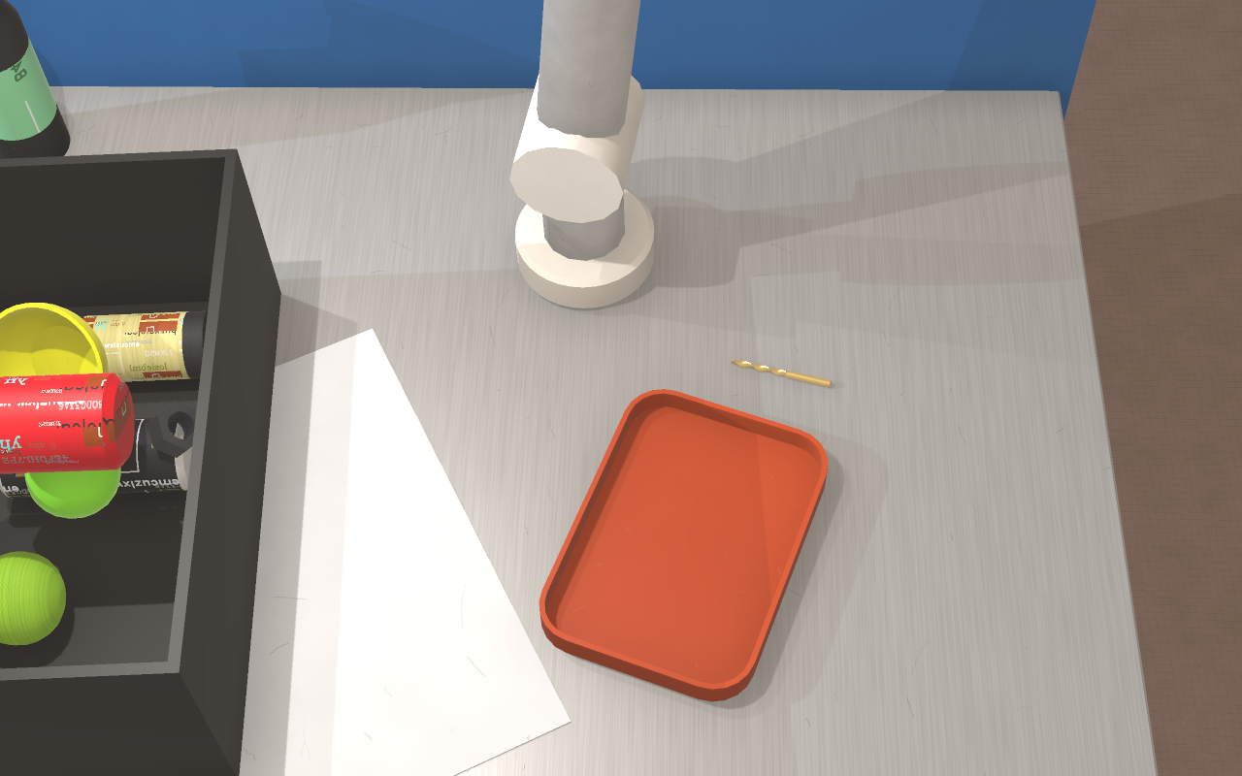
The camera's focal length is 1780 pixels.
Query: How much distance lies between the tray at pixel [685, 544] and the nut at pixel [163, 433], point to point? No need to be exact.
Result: approximately 0.4 metres
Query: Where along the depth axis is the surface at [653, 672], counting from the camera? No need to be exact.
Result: approximately 1.2 metres
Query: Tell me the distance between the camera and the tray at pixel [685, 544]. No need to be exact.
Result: approximately 1.3 metres
